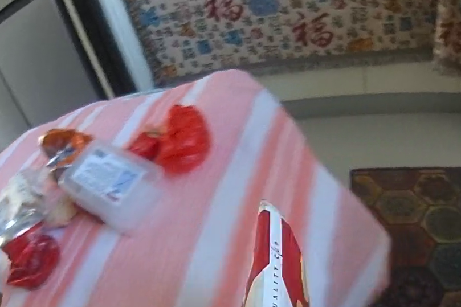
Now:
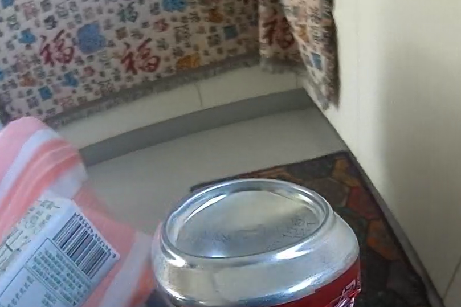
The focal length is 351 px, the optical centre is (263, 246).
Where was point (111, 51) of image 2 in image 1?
[283, 18]
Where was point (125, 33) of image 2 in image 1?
[300, 3]
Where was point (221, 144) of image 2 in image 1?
[379, 132]
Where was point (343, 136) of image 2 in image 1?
out of view
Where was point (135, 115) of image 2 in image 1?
[296, 86]
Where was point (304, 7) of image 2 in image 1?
out of view
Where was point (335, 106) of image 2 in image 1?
out of view
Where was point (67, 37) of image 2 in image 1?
out of view
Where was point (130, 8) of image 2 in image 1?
out of view
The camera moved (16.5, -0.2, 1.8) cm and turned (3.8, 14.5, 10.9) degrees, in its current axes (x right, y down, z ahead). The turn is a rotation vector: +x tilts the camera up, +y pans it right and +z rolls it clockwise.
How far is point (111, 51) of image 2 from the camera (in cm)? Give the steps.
Match in image 1: (283, 18)
Lens distortion: too large to triangulate
Estimated depth ≈ 83.0 cm
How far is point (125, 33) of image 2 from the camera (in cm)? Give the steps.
Match in image 1: (300, 3)
Lens distortion: too large to triangulate
Estimated depth ≈ 80.1 cm
